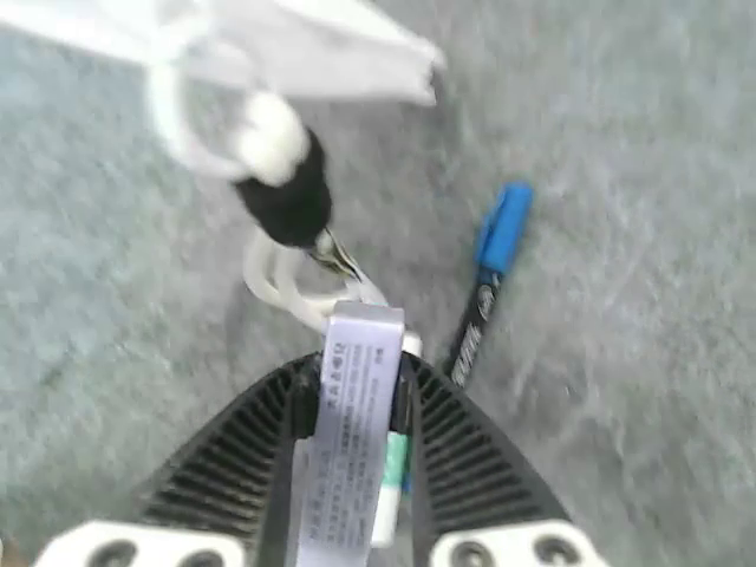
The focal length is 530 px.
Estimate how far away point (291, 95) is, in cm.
25.9
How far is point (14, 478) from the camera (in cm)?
22.3
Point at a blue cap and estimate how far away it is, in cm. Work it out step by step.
Pixel: (502, 227)
Endpoints: (484, 218), (522, 230)
Size in pixels = √((522 - 484)² + (230 - 218)²) = 40 px
Real size ≈ 1.8 cm
Depth = focal length × real size / size in pixels = 530 × 1.8 / 40 = 23.9 cm
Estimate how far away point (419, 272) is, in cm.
24.1
